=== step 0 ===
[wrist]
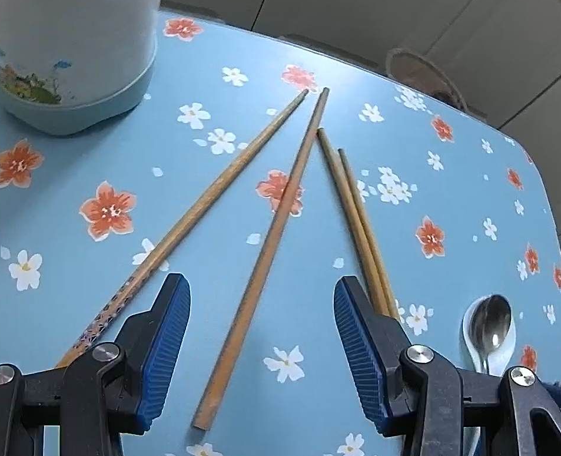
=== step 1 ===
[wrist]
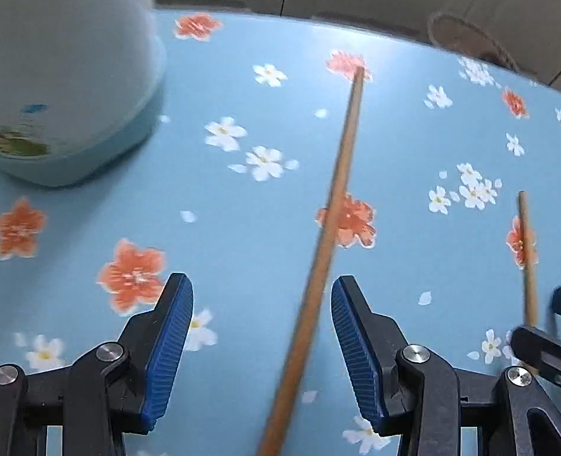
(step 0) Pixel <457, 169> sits 11.6 inches from the camera.
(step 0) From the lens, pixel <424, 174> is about 10.8 inches away.
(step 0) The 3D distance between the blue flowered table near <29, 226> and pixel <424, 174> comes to 10.8 inches.
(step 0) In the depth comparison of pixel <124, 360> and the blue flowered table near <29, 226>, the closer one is pixel <124, 360>.
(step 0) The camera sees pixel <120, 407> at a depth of 2.6 inches.
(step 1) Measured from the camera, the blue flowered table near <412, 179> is 7.3 inches away.
